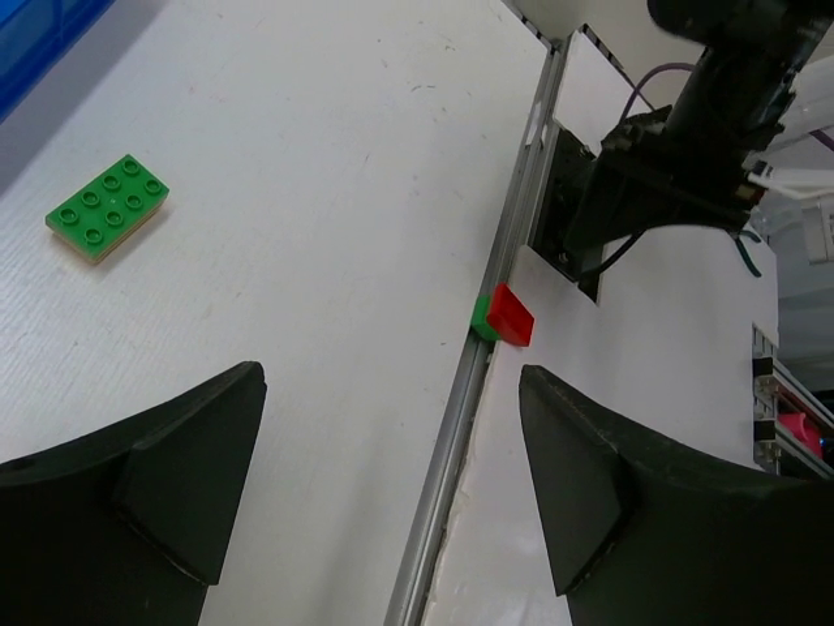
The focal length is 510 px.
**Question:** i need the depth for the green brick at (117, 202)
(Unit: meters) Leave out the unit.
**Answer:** 0.30

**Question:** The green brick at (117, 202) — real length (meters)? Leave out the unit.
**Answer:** 0.07

